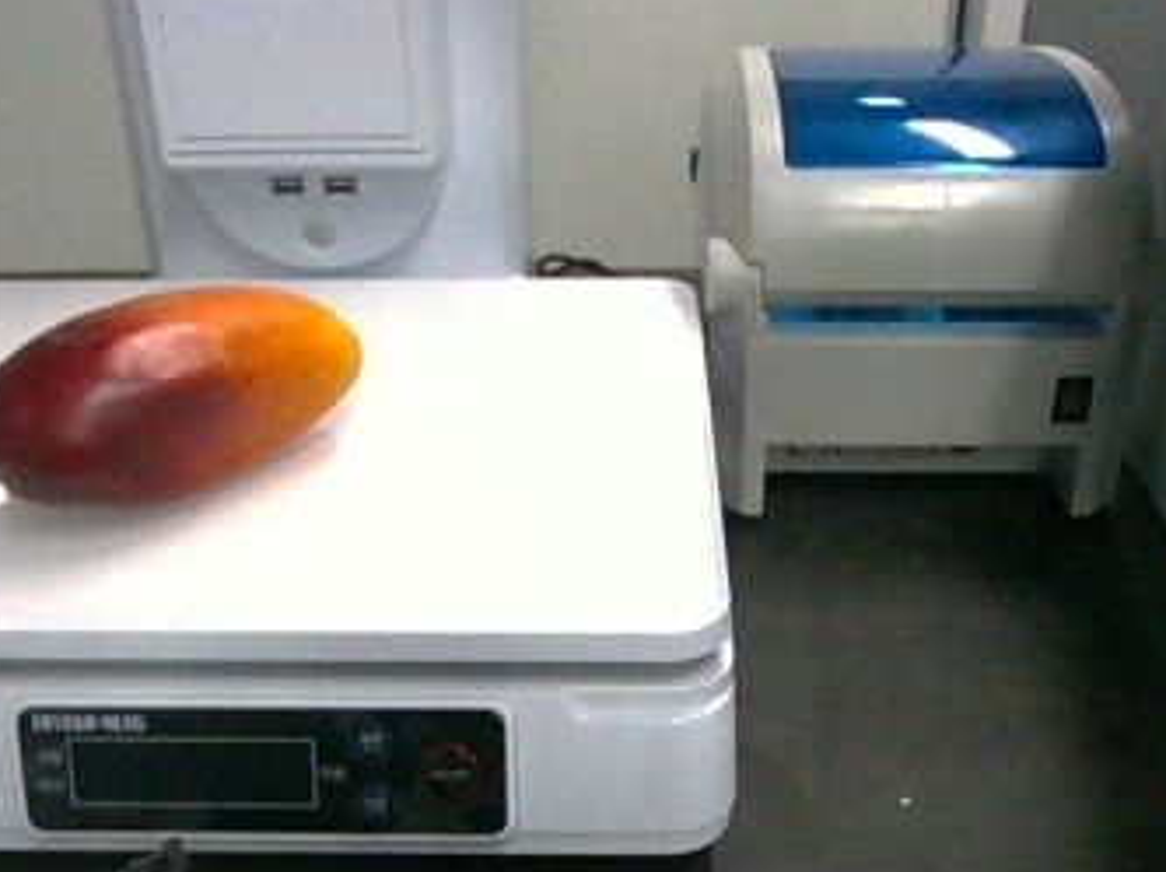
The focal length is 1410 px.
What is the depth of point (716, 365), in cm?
59.1
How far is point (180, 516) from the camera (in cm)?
42.3
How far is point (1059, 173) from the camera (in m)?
0.545
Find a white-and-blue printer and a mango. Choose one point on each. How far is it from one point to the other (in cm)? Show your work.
White-and-blue printer: pixel (926, 215), depth ≈ 54.9 cm
Mango: pixel (162, 390), depth ≈ 40.0 cm
Difference in the image plane ≈ 26.5 cm
Depth difference = 54.9 − 40.0 = 14.9 cm
Straight-line distance = √(difference in the image plane² + depth difference²) = √(26.5² + 14.9²) = 30.4 cm
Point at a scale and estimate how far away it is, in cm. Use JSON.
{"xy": [40, 688], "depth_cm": 37.6}
